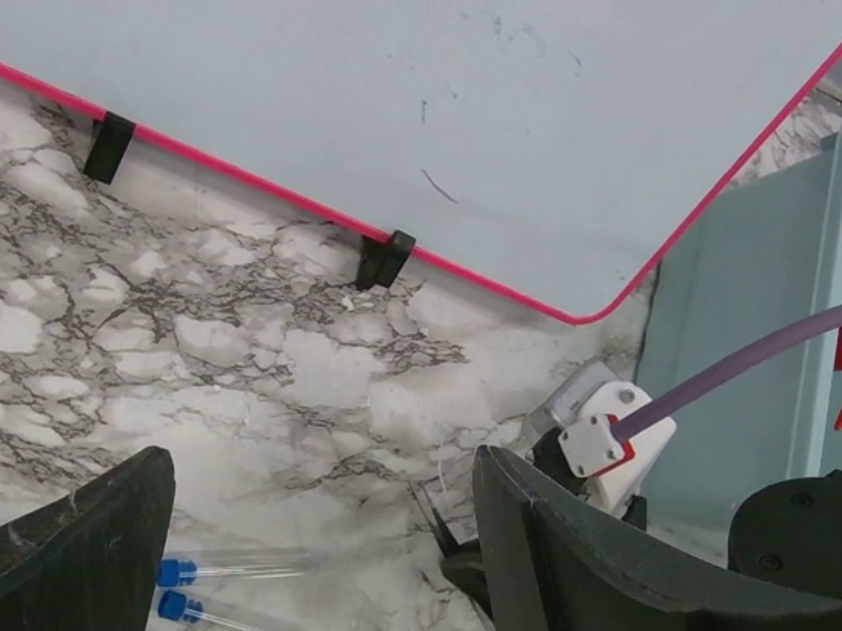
**depth from camera for the whiteboard at pixel (x=522, y=130)
In mm, please. Just the number.**
335

**how far do the fingers have to go forward to get to the teal bin at pixel (x=839, y=231)
In mm, please. Just the number.**
230

**How much do the fingers need to go left or right to get in line with the teal bin at pixel (x=839, y=231)? In mm, please.**
right: 291

